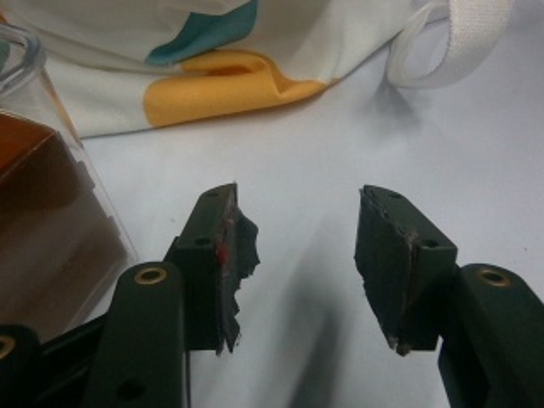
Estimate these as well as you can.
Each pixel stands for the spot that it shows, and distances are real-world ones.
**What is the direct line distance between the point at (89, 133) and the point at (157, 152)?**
About 0.032m

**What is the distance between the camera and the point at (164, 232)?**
About 0.136m

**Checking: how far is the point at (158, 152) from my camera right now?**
About 0.161m

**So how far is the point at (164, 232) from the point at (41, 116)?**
About 0.065m

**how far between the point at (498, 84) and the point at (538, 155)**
About 0.053m

